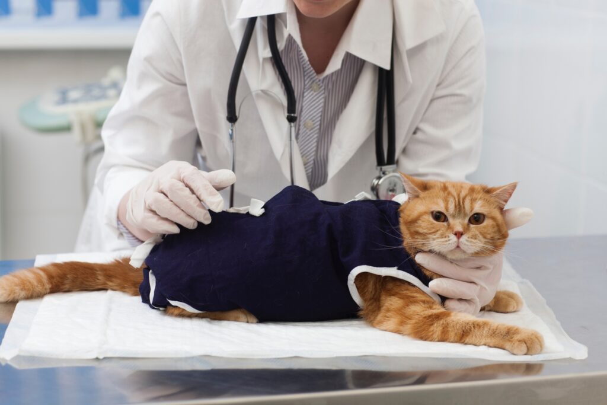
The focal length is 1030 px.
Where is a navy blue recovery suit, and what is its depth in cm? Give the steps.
Pixel: (278, 258)
Endpoints: (142, 283), (402, 242)
Apparent size = sqrt((402 - 142)^2 + (283 - 242)^2) = 263 px
Real size: about 27.6 cm
Depth = focal length * real size / apparent size = 1030 * 27.6 / 263 = 108.1 cm
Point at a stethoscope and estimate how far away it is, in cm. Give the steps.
Pixel: (384, 100)
Endpoints: (235, 64), (395, 155)
Apparent size = sqrt((395 - 235)^2 + (155 - 64)^2) = 184 px
Real size: about 22.8 cm
Depth = focal length * real size / apparent size = 1030 * 22.8 / 184 = 127.6 cm
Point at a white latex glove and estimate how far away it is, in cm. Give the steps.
Pixel: (471, 273)
Endpoints: (444, 302), (532, 214)
Apparent size = sqrt((532 - 444)^2 + (302 - 214)^2) = 124 px
Real size: about 13.0 cm
Depth = focal length * real size / apparent size = 1030 * 13.0 / 124 = 108.0 cm
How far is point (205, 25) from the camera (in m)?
1.305
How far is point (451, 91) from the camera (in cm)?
137.2
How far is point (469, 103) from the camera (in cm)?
138.3
